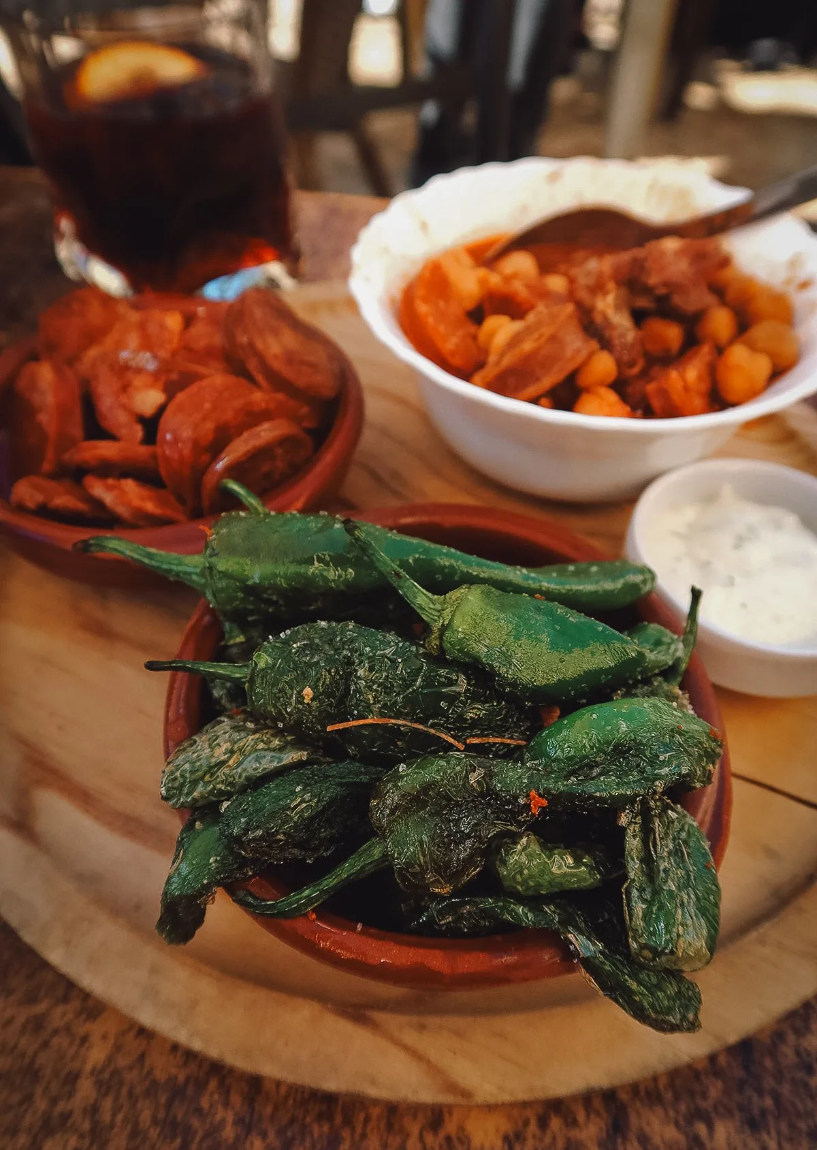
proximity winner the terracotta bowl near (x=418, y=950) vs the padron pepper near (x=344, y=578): the terracotta bowl
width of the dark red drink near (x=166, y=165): 3.4 inches
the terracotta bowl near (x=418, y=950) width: 4.8 inches
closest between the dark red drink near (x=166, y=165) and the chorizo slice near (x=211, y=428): the chorizo slice
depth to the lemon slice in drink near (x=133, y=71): 13.5 inches
